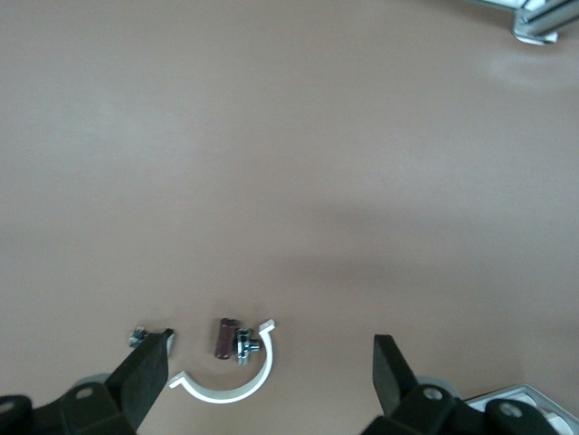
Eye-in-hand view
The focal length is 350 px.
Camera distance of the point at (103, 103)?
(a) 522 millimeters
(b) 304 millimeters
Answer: a
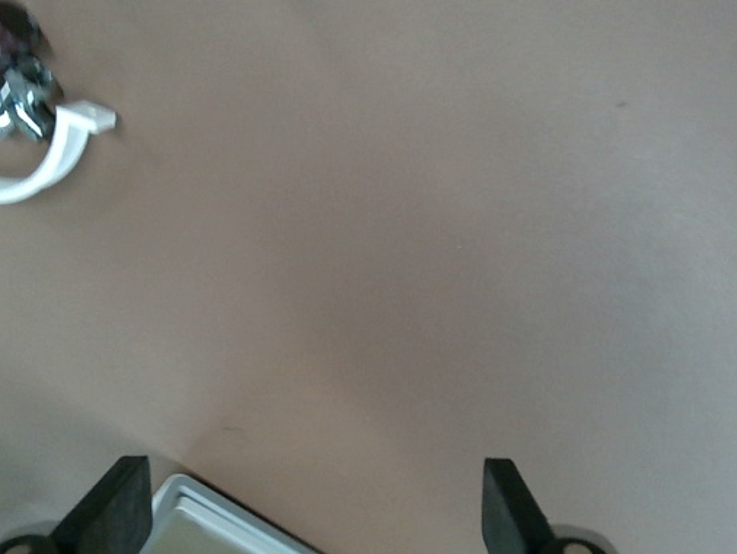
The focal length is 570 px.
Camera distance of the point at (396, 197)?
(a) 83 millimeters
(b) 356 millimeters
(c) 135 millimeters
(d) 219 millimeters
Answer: b
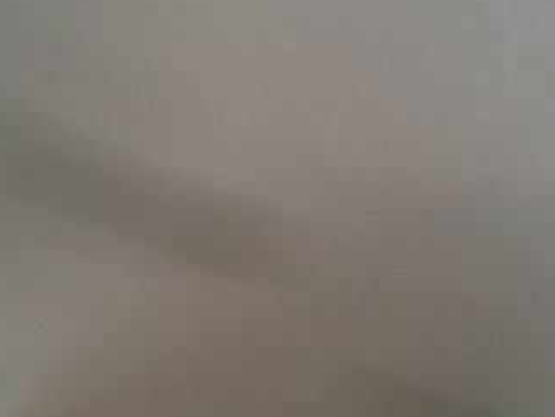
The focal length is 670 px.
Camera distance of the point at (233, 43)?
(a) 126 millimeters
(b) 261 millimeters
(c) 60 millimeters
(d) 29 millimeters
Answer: b
